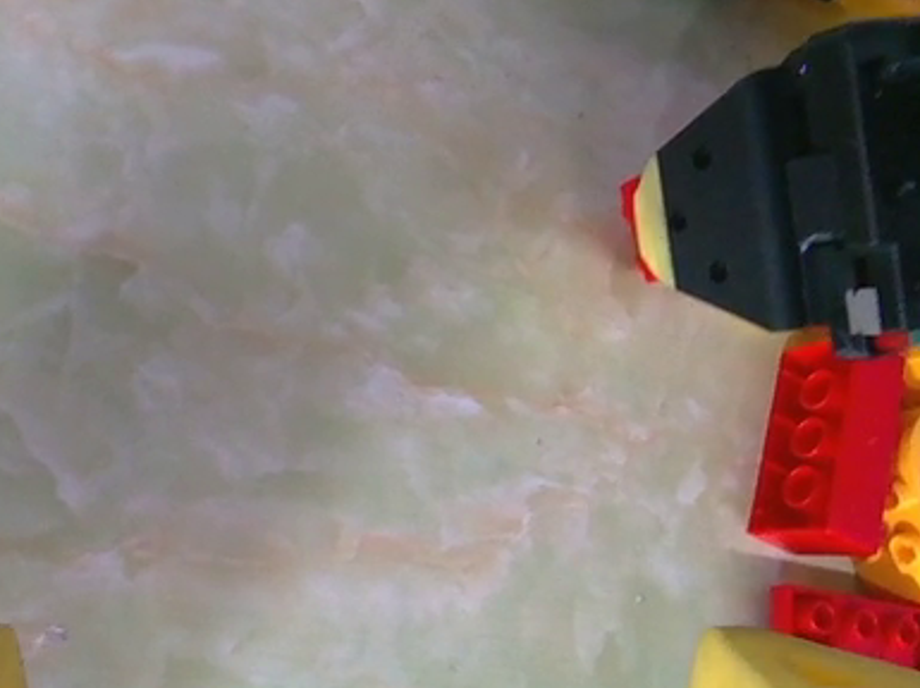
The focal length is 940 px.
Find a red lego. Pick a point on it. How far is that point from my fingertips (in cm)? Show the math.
Where the fingertips would meet: pixel (354, 615), depth ≈ 9.5 cm
Red lego: pixel (835, 419), depth ≈ 28.8 cm
Forward = object depth - fingertip depth = 28.8 - 9.5 = 19.3 cm
Right of the fingertips ≈ 15.0 cm
Down from the fingertips ≈ 0.0 cm
Straight-line distance = √(forward² + right² + down²) = √(19.3² + 15.0² + 0.0²) = 24.4 cm
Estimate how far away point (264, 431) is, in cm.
24.5
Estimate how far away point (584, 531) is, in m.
0.270
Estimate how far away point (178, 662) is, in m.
0.224
